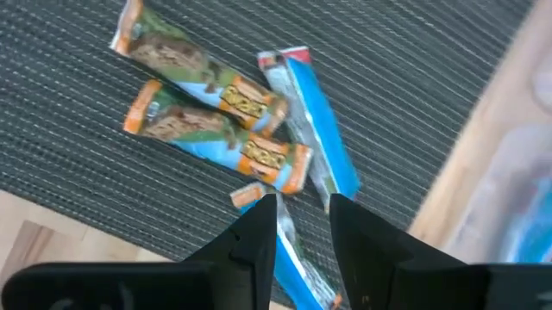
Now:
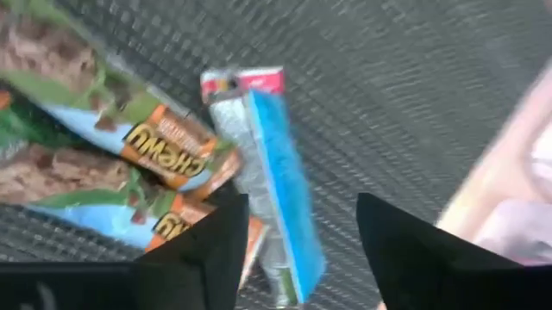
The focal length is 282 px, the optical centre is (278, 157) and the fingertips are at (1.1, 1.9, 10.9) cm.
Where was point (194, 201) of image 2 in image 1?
[262, 136]
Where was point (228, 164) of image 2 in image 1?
[282, 110]
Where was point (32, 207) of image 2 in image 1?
[175, 142]
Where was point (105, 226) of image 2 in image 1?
[213, 153]
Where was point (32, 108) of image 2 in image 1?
[171, 85]
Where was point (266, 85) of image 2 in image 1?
[299, 58]
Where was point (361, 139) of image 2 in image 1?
[374, 88]
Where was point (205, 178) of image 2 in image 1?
[268, 120]
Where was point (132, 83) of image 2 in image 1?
[221, 64]
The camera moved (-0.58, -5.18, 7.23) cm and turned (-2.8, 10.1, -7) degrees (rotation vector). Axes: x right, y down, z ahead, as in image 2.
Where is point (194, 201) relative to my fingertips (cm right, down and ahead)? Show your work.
Same point in image 1: (262, 136)
Lens distortion: small
Without the rotation = (262, 136) rotated by (2.8, -10.1, 7) degrees = (215, 116)
Parallax in y = 116 - 201 = -85 px
Pixels from centre = 116 - 157 = -41 px
Depth = (focal length * move down - pixels from centre * move ahead) / parallax = (282 * (-5.18) - (-41) * 7.23) / (-85) = (-1460.76 - (-296.43)) / (-85) = -1164.33 / (-85) = 13.7 cm
Right of the camera = (x - centre x) * depth / focal length = (194 - 278) * 13.7 / 282 = -4.1 cm
Down from the camera = (y - centre y) * depth / focal length = (201 - 157) * 13.7 / 282 = 2.1 cm
Offset = (right, down, depth) - fingertips = (-4.1, 2.1, 13.7) - (1.1, 1.9, 10.9) = (-5.2, 0.2, 2.8) cm
Between the fingers? no
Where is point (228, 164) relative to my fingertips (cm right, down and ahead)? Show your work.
Same point in image 1: (282, 110)
Lens distortion: small
Without the rotation = (282, 110) rotated by (2.8, -10.1, 7) degrees = (239, 93)
Parallax in y = 93 - 164 = -71 px
Pixels from centre = 93 - 157 = -64 px
Depth = (focal length * move down - pixels from centre * move ahead) / parallax = (282 * (-5.18) - (-64) * 7.23) / (-71) = (-1460.76 - (-462.72)) / (-71) = -998.04 / (-71) = 14.1 cm
Right of the camera = (x - centre x) * depth / focal length = (228 - 278) * 14.1 / 282 = -2.5 cm
Down from the camera = (y - centre y) * depth / focal length = (164 - 157) * 14.1 / 282 = 0.4 cm
Offset = (right, down, depth) - fingertips = (-2.5, 0.4, 14.1) - (1.1, 1.9, 10.9) = (-3.6, -1.5, 3.2) cm
Between the fingers? no
